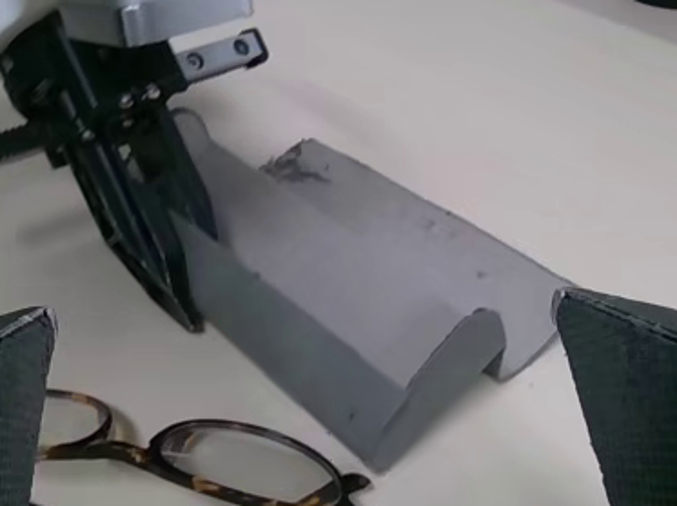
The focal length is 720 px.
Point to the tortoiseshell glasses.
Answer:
(191,490)

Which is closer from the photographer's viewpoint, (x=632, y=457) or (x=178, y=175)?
(x=632, y=457)

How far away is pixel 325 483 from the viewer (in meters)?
0.202

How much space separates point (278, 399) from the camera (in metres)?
0.225

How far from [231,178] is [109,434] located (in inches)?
4.57

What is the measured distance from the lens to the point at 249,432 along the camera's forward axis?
0.211 m

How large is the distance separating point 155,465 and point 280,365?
0.171 ft

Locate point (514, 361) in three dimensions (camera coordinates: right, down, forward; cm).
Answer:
(5.9, 3.7, 25.1)

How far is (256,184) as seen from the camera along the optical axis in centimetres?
27.9

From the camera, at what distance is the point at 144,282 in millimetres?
249

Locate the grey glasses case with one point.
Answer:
(362, 307)

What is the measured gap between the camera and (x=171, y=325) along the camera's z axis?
243mm

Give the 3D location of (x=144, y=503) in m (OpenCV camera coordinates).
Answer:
(-0.053, 0.069, 0.187)

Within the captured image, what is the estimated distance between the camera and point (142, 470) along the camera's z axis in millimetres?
196

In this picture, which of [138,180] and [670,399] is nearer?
[670,399]

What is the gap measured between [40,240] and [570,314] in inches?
8.67

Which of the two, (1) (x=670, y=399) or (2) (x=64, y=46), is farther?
(2) (x=64, y=46)

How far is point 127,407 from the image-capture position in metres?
0.214

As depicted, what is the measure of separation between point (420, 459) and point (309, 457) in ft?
0.106
